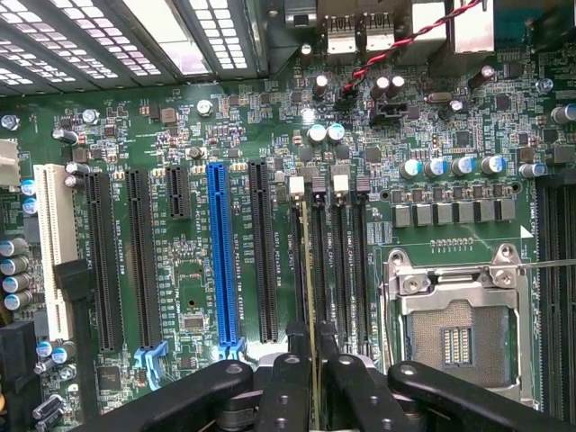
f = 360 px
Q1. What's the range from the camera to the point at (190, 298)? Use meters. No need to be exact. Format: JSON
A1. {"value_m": 0.18}

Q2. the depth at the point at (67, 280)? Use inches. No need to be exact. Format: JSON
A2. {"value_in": 6}

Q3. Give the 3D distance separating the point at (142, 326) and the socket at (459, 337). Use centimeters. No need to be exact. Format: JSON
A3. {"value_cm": 16}

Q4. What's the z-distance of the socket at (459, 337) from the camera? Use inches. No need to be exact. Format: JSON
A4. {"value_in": 7}

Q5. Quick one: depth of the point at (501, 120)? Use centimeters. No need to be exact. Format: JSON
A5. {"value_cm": 18}

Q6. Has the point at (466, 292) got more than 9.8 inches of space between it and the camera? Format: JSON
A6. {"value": false}

